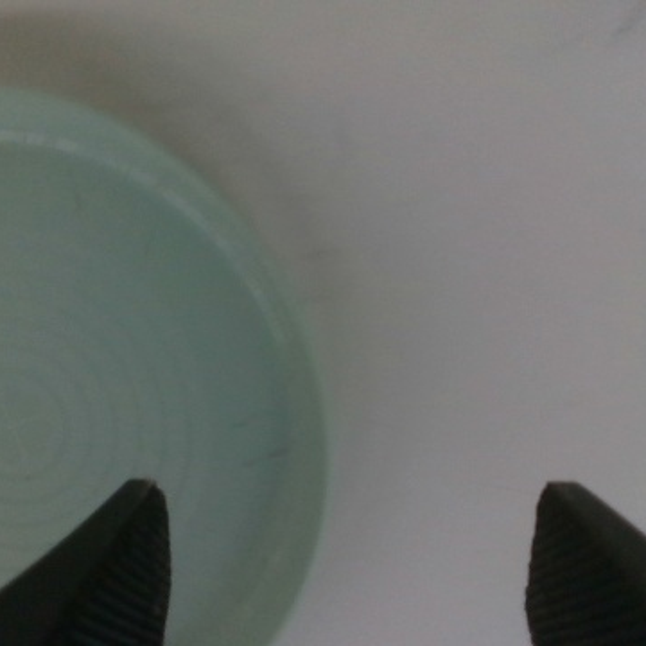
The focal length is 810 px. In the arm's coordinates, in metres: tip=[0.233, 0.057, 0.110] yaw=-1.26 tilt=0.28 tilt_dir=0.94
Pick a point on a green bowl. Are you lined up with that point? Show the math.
Green bowl: at (0, 375)
Spot straight below the gripper: (395, 391)
Offset right in the picture ≈ -0.108 m
Offset up in the picture ≈ 0.002 m
Picture right, in the arm's axes = (cos(yaw), sin(yaw)) = (cos(-1.26), sin(-1.26)) = (0.306, -0.952)
Picture up, in the arm's axes = (-sin(yaw), cos(yaw)) = (0.952, 0.306)
Move = offset right * picture right + offset up * picture up = -0.108 * (0.306, -0.952) + 0.002 * (0.952, 0.306) = (-0.031, 0.103) m
Target = tip + move = (0.233, 0.057) + (-0.031, 0.103) = (0.202, 0.160) m
Distance to move = sqrt((-0.031)^2 + 0.103^2) = 0.108 m
Lined up (within 0.02 m)? 0.108 >= 0.02, so no
